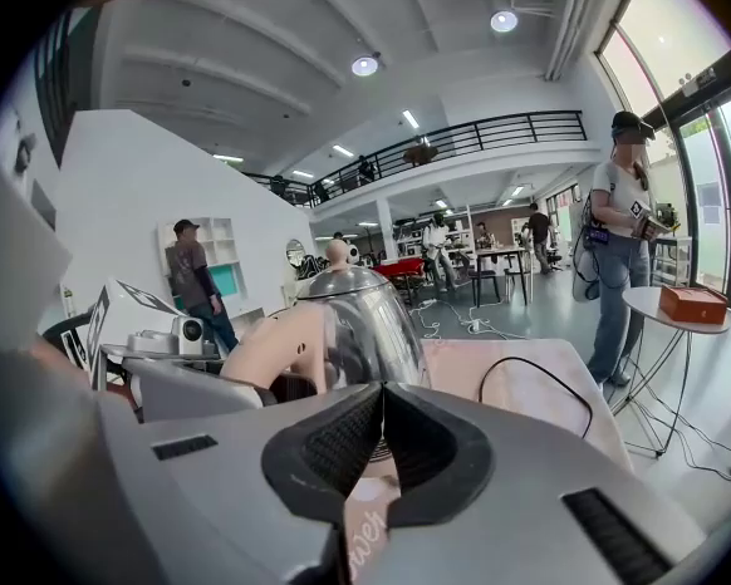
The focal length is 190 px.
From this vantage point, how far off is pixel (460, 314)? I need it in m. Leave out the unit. 2.27
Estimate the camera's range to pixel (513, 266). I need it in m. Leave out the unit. 2.48
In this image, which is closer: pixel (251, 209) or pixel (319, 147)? pixel (251, 209)
